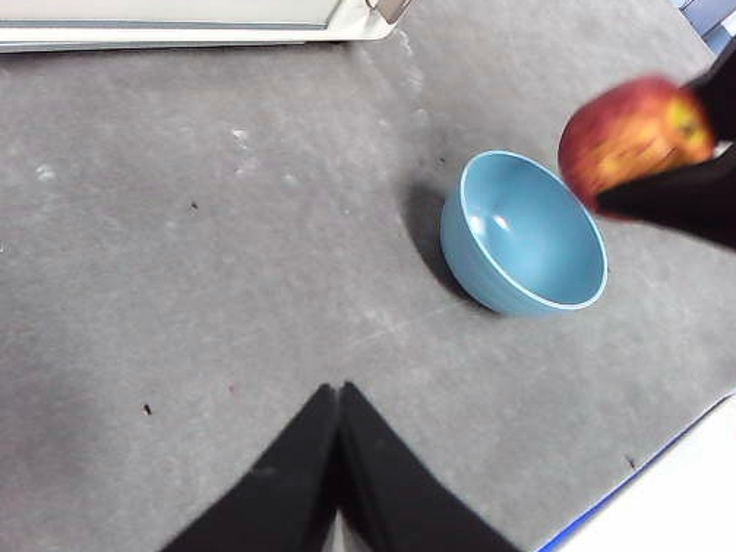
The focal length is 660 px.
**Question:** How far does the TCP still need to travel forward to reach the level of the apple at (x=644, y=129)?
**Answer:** about 18.9cm

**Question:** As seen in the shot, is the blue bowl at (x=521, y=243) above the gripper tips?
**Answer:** yes

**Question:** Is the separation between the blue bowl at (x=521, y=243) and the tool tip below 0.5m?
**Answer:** yes

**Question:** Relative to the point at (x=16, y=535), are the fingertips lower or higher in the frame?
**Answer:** higher

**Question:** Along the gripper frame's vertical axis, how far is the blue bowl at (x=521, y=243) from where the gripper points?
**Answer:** 10.5cm down

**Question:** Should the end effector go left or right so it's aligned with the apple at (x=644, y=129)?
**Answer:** right

